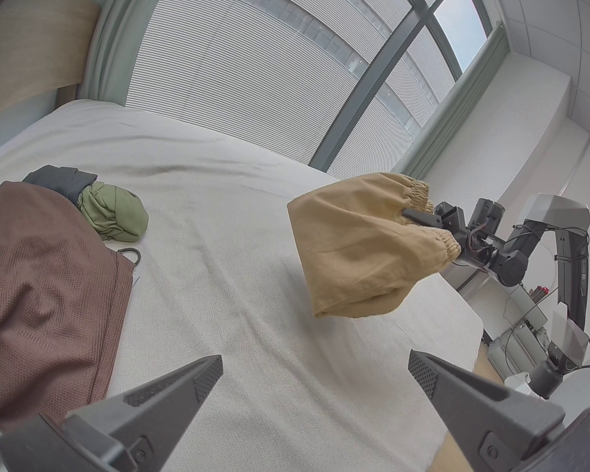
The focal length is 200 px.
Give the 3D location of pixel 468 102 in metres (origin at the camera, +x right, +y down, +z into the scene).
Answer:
(1.673, -1.402, 1.361)

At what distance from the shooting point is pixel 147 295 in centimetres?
22.0

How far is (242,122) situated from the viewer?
117.6cm

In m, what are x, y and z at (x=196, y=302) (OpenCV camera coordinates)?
(-0.136, 0.088, 0.249)

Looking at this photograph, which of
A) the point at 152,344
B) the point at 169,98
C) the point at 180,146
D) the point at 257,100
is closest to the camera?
the point at 152,344

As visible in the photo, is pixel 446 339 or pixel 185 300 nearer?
pixel 185 300

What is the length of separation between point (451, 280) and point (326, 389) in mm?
2568

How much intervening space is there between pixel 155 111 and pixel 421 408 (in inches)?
61.32

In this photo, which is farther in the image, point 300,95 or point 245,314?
point 300,95

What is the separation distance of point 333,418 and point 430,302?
0.594 metres

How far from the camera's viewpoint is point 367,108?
1.328 meters

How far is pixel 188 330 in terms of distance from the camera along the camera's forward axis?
21.4 centimetres

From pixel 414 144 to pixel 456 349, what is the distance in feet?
5.889

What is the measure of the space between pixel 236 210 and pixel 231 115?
96.9 cm

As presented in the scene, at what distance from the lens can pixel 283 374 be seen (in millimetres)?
222

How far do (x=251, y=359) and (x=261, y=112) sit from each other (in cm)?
136.0

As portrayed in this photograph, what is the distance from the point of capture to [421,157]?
1.680m

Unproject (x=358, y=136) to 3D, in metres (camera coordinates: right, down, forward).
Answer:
(0.488, -0.802, 1.470)

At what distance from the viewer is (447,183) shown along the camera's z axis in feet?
5.493

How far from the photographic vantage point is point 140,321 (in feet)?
0.624

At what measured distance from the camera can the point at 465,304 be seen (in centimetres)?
82.3

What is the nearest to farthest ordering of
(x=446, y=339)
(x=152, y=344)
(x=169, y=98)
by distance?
(x=152, y=344)
(x=446, y=339)
(x=169, y=98)

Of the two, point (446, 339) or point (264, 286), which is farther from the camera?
point (446, 339)
